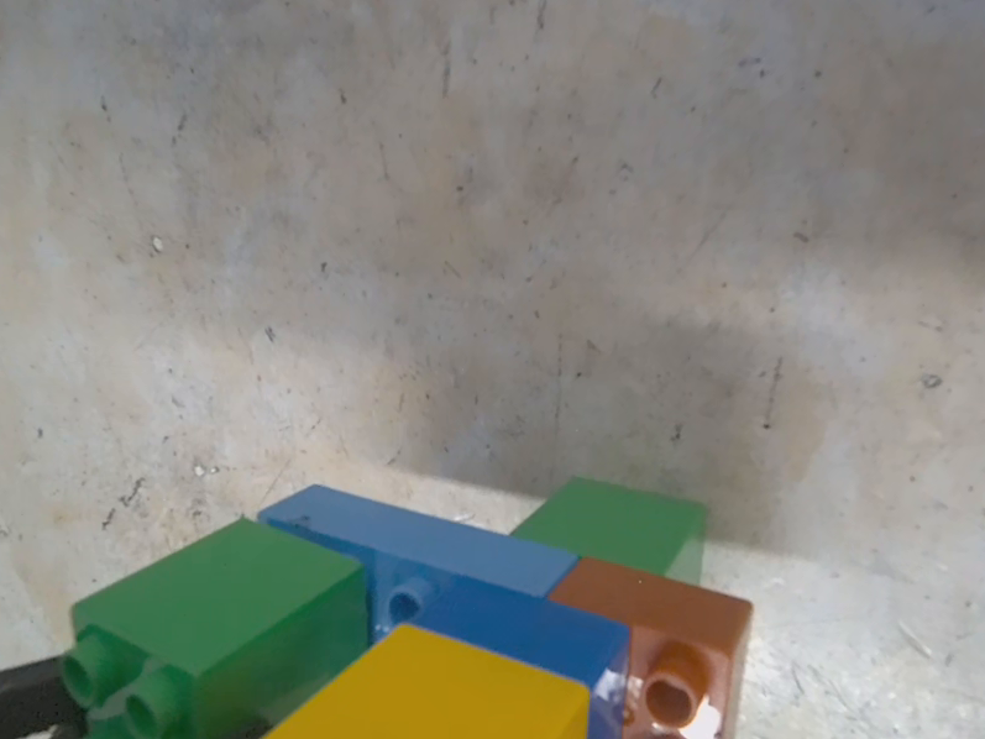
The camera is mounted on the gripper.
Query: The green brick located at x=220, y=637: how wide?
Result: 2.9 centimeters
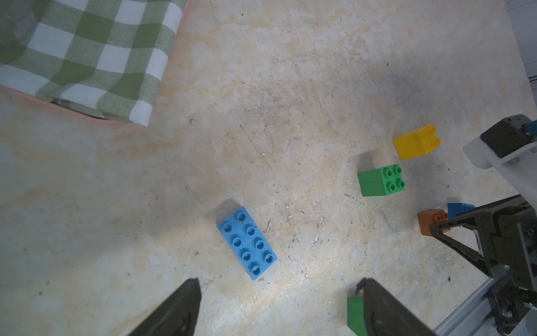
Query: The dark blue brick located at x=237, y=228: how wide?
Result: 3.1 centimeters
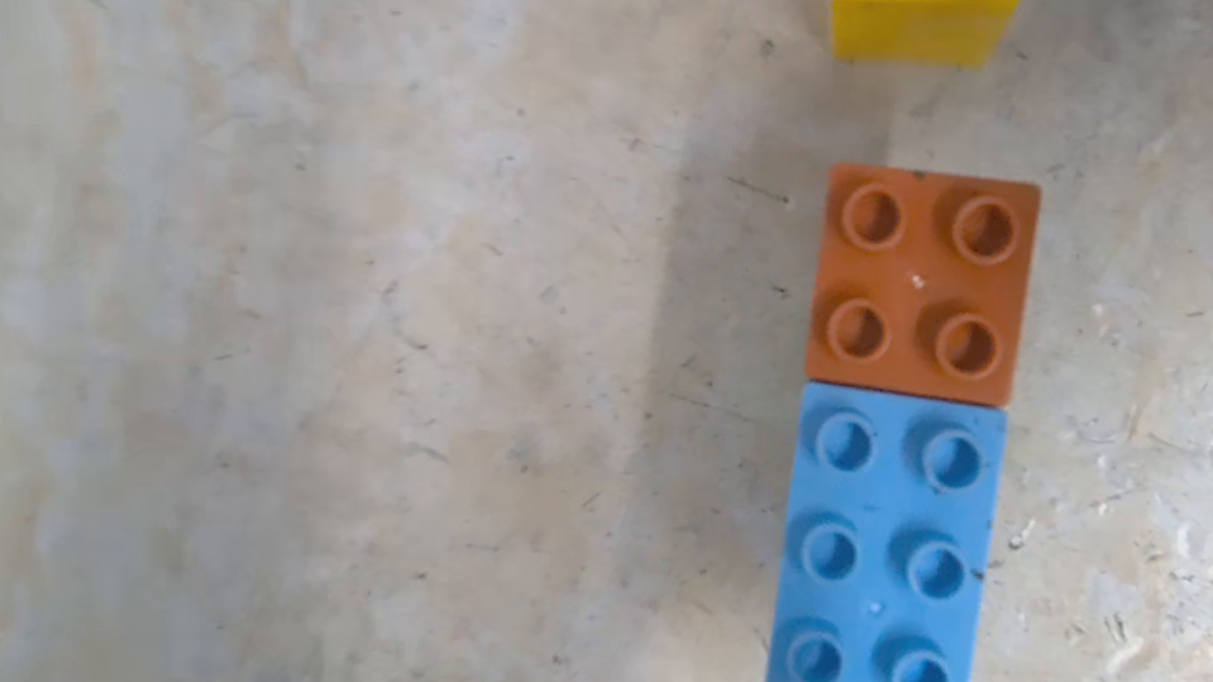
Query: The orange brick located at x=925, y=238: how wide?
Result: 3.0 centimeters
